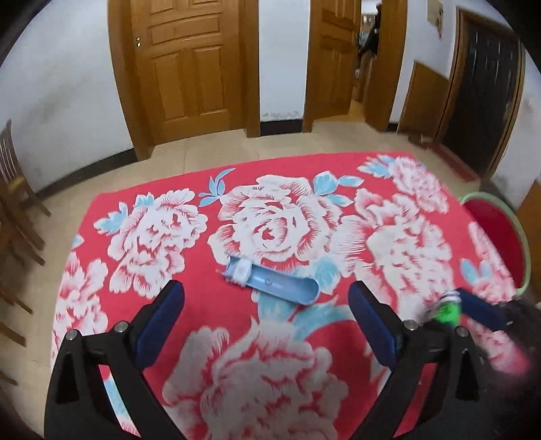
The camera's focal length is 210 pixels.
### Find the distance between the spot at pixel <347, 291> and the spot at pixel <351, 135>.
1: 181 cm
2: 39 cm
3: 84 cm
1: 181 cm

### Which is further into the scene, the spot at pixel <150, 379> or the spot at pixel <176, 249>?
1: the spot at pixel <176, 249>
2: the spot at pixel <150, 379>
1: the spot at pixel <176, 249>

### What distance is the spot at pixel <351, 135> from the camera at?
1: 111 cm
2: 76 cm
3: 53 cm
4: 161 cm
4: 161 cm

### Depth to the spot at pixel <309, 115>, please.
1: 147 cm
2: 37 cm
3: 18 cm
4: 74 cm
1: 147 cm

### So how far away from us is the spot at pixel <211, 178> in this picture?
1: 24 cm
2: 12 cm
3: 46 cm
4: 89 cm
1: 24 cm

### I need the actual distance from the spot at pixel <153, 77> to the spot at pixel <309, 115>, not the on-screen one.
1: 126 cm
2: 216 cm
3: 43 cm
4: 73 cm
1: 126 cm

